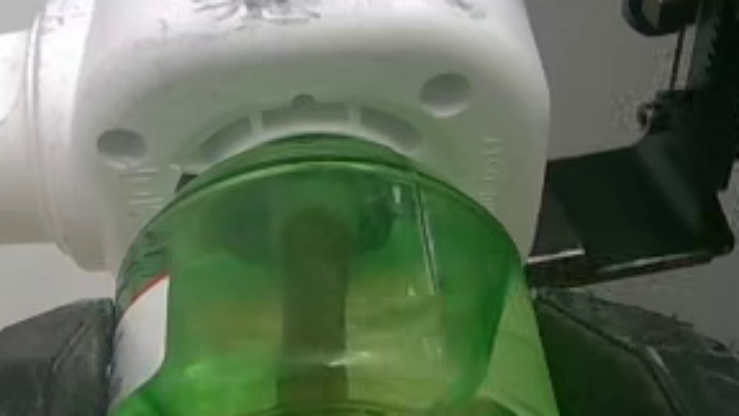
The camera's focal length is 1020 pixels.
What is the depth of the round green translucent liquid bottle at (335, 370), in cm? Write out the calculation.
Physical size ≈ 3.5 cm
Opposite edges: (112, 408), (537, 337)
Apparent size = √((537 − 112)² + (408 − 337)²) = 431 px
Distance = focal length × physical size ÷ apparent size = 1020 × 3.5 ÷ 431 = 8.3 cm
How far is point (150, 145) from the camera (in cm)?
9.6
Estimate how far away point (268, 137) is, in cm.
9.6
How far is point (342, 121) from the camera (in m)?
0.09
